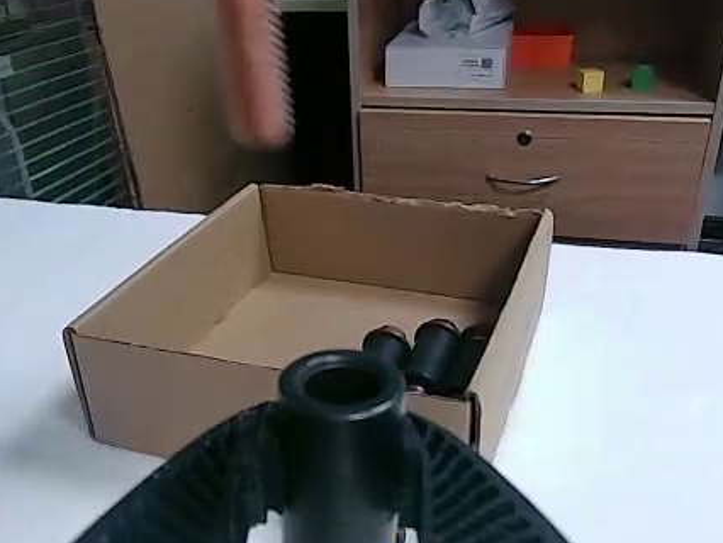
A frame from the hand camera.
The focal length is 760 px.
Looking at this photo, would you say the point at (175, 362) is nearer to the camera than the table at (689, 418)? Yep.
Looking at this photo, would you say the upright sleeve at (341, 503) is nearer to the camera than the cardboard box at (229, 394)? Yep.
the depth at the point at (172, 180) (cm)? 165.8 centimetres.
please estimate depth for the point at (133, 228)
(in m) 0.551 metres.
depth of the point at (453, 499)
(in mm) 108 millimetres.
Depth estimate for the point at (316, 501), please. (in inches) 5.0 inches.
